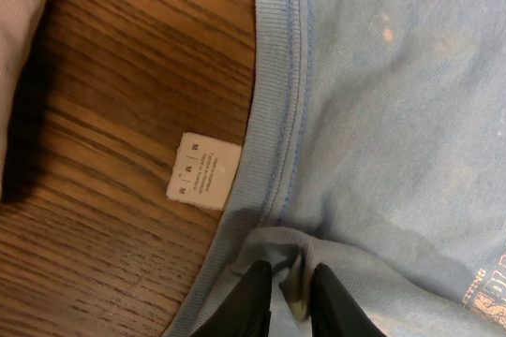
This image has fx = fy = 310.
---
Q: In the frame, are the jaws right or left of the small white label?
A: Right.
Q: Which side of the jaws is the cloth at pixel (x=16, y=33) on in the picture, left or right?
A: Left.
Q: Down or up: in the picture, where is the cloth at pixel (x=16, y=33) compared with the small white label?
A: Up.
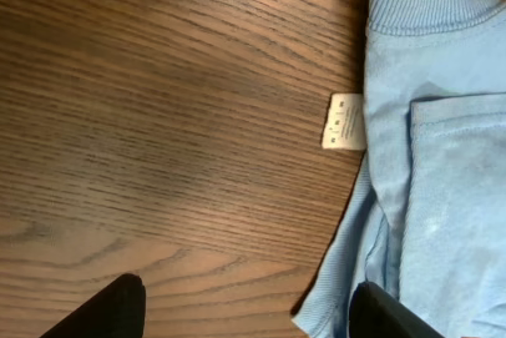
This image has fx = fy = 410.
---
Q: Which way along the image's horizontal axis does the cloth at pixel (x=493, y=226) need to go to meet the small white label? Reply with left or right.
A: Left.
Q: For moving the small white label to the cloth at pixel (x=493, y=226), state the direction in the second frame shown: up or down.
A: Down.
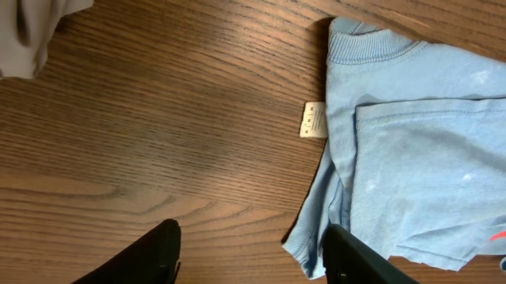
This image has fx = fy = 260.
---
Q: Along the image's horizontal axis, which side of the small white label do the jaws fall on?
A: Left.
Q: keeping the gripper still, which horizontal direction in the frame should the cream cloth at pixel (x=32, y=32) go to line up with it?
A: Right.
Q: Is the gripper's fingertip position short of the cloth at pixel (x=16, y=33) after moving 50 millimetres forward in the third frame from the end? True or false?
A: False.
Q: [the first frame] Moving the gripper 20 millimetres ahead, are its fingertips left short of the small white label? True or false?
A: True.
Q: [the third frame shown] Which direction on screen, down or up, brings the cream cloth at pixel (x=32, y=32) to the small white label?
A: Down.
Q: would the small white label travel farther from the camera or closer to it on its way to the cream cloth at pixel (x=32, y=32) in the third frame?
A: Closer.
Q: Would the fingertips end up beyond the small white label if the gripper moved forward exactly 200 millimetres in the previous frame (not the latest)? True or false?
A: True.
